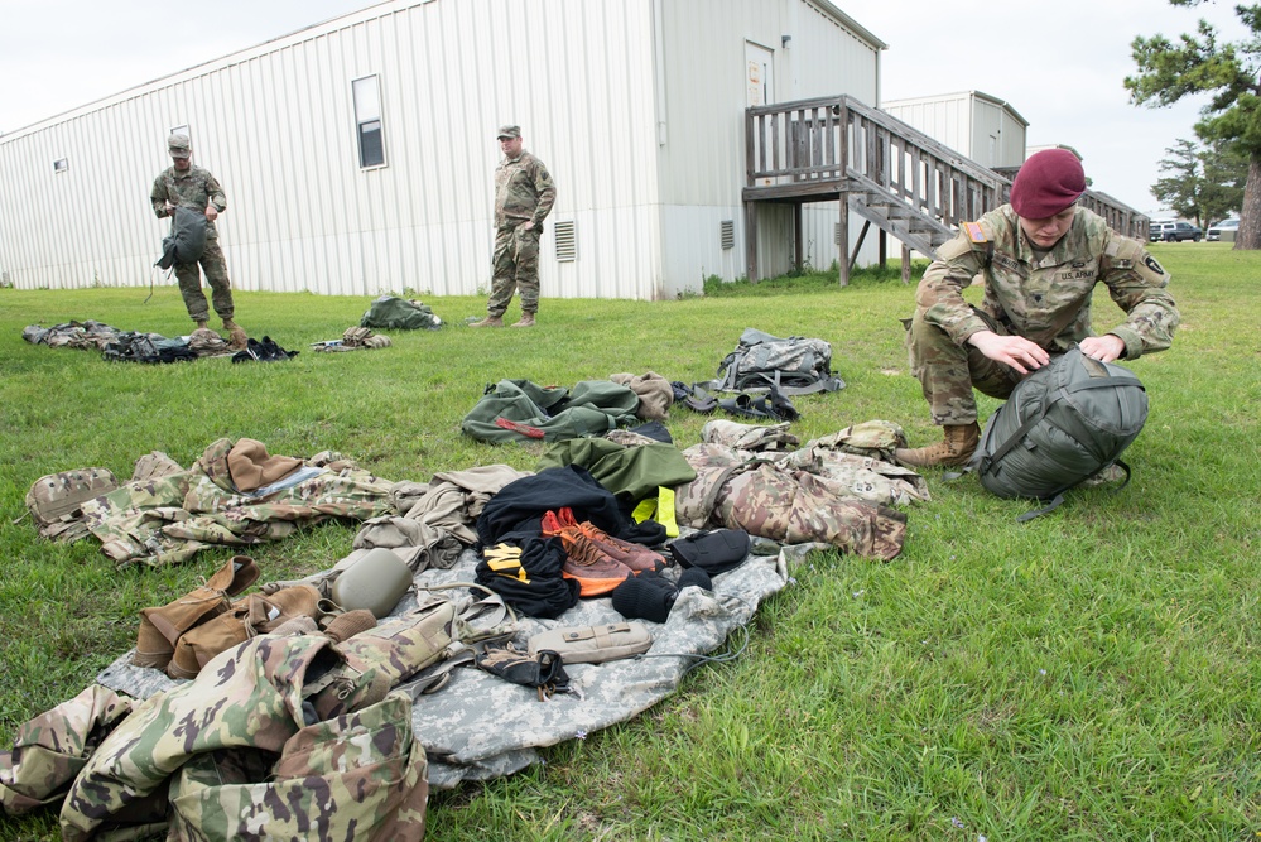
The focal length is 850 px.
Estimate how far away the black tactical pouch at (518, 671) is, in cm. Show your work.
Edge pixels: (486, 649), (567, 690)
Real span ≈ 23.9 cm
Span in the image = √((567 - 486)² + (690 - 649)²) = 91 px
Distance from the camera = focal length · real span / span in the image = 850 · 23.9 / 91 = 223.2 cm
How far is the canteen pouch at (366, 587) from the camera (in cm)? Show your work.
Edge pixels: (397, 554), (346, 611)
Real span ≈ 23.6 cm
Span in the image = √((397 - 346)² + (611 - 554)²) = 76 px
Distance from the camera = focal length · real span / span in the image = 850 · 23.6 / 76 = 263.9 cm
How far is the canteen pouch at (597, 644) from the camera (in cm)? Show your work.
Edge pixels: (528, 651), (652, 638)
Real span ≈ 35.0 cm
Span in the image = √((652 - 528)² + (651 - 638)²) = 125 px
Distance from the camera = focal length · real span / span in the image = 850 · 35.0 / 125 = 238.0 cm
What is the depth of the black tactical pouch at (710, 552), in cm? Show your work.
Edge pixels: (676, 560), (750, 540)
Real span ≈ 26.6 cm
Span in the image = √((750 - 676)² + (560 - 540)²) = 77 px
Distance from the camera = focal length · real span / span in the image = 850 · 26.6 / 77 = 293.6 cm
